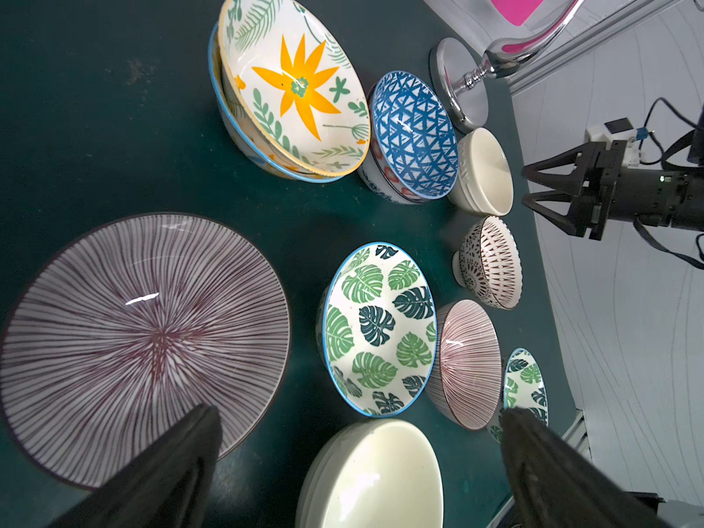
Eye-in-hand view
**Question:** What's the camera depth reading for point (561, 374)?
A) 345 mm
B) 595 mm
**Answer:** B)

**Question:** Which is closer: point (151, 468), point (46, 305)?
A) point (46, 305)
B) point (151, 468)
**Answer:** B)

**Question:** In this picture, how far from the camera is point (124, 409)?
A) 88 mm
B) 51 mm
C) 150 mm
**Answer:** C)

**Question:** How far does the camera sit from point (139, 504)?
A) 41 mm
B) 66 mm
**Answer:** B)

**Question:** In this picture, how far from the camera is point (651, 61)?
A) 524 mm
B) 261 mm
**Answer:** A)

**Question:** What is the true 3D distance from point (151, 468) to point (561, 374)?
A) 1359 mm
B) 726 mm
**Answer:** B)

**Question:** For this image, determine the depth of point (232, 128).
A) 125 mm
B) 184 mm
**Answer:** B)

